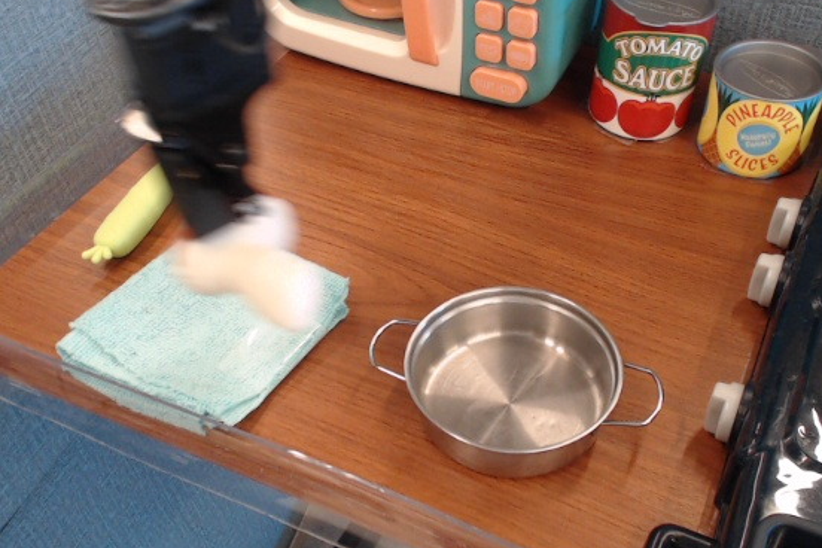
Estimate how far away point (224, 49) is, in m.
0.331
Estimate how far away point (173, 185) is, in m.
0.377
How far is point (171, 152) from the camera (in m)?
0.345
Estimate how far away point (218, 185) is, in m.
0.345
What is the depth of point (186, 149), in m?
0.344
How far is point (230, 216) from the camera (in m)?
0.384
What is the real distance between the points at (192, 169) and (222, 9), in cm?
6.2
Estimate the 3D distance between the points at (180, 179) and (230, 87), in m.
0.040
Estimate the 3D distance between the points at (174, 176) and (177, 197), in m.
0.028
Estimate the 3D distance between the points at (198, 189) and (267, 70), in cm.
5.4
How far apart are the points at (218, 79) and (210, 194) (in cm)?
5.3
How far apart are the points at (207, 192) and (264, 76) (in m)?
0.055
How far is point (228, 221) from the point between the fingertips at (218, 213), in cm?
1.1
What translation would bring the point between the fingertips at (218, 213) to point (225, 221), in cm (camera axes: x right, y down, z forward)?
0.6, 0.4, -0.9
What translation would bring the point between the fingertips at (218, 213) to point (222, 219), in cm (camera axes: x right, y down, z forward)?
0.5, 0.3, -1.0
